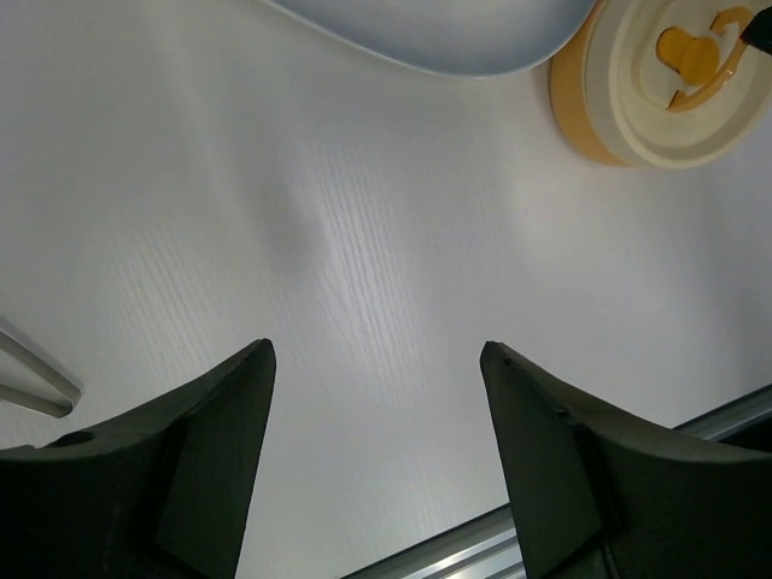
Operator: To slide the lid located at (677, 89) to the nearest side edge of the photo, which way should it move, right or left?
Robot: right
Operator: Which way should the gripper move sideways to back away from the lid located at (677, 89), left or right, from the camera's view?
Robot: left
